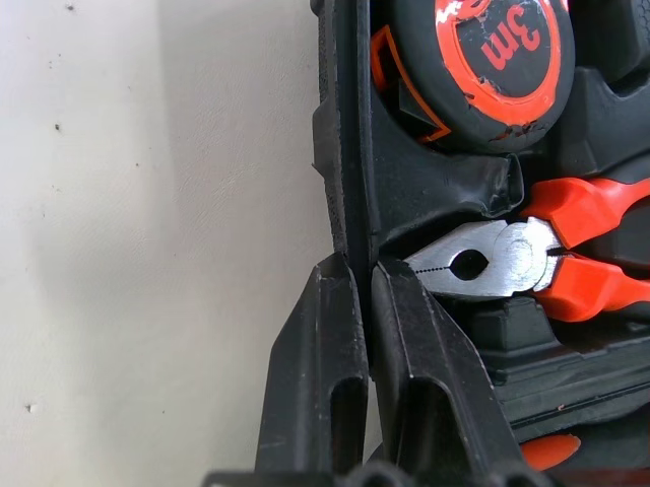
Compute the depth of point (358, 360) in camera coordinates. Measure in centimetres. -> 6.3 cm
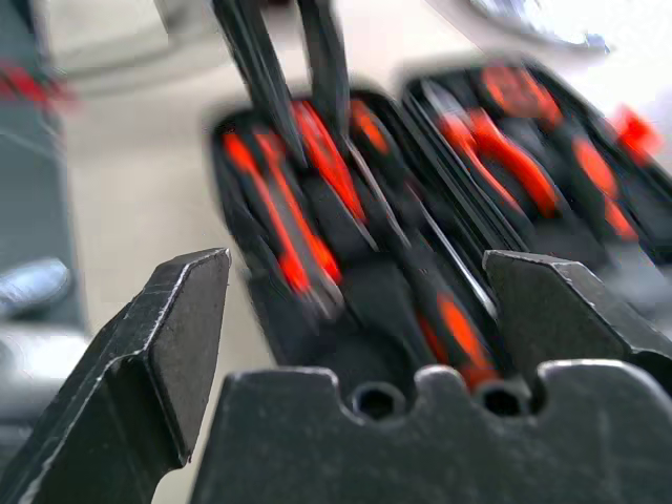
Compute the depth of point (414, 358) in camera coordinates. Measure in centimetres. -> 20.6 cm
